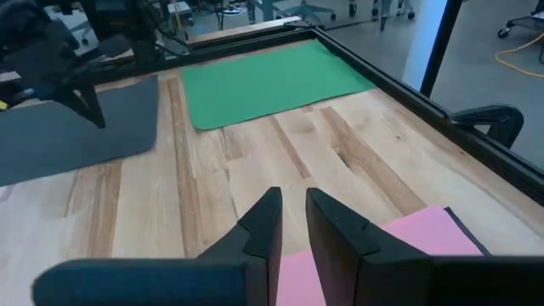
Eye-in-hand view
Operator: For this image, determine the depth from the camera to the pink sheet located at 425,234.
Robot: about 0.254 m
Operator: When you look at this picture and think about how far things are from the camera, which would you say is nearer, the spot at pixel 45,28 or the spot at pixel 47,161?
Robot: the spot at pixel 45,28
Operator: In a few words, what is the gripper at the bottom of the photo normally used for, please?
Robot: Grasping and holding objects
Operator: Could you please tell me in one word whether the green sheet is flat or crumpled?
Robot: Flat
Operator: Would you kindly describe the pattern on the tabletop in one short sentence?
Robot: It has a wood grain pattern with lighter and darker brown strips.
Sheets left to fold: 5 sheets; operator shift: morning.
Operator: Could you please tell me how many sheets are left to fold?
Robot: There are 5 sheets left to fold.
